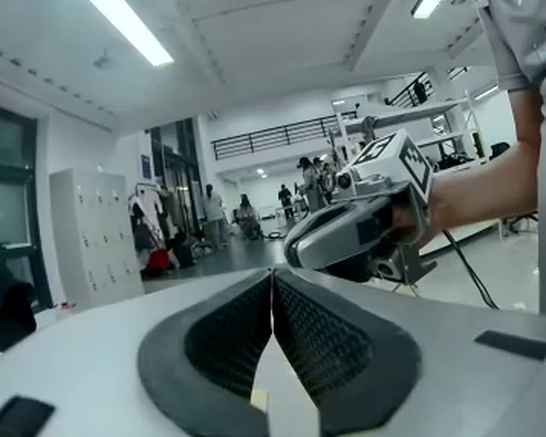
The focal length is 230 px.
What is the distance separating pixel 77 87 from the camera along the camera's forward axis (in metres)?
2.016

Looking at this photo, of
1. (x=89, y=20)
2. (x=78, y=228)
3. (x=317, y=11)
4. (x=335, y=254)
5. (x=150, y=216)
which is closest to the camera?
(x=335, y=254)

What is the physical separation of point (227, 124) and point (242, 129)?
394mm

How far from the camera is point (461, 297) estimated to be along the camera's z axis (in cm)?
178.0

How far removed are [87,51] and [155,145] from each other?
3106 millimetres

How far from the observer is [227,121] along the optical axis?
510.1 cm

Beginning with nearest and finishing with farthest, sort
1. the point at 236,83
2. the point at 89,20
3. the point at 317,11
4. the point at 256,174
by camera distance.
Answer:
the point at 89,20 → the point at 317,11 → the point at 236,83 → the point at 256,174

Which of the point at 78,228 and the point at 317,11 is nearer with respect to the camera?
the point at 317,11

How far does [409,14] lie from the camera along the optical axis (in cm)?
181.6

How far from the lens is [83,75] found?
1.843 meters

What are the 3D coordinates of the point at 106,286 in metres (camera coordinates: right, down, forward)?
(-1.844, 0.860, 2.327)

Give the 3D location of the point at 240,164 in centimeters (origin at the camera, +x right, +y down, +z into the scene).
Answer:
(-73.2, -120.8, 506.0)

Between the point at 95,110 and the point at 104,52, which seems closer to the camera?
the point at 104,52

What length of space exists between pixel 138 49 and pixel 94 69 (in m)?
1.073

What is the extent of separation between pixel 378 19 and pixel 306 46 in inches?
37.94

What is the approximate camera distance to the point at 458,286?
1.950 metres

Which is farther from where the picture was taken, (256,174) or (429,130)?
(256,174)

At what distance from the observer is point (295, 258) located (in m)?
0.193

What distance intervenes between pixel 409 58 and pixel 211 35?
10.202 feet

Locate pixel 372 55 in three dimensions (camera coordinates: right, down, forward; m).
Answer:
(1.593, -2.438, 2.795)

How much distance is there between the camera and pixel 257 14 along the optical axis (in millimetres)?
1639

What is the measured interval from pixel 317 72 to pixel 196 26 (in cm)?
197.1

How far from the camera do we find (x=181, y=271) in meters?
3.768
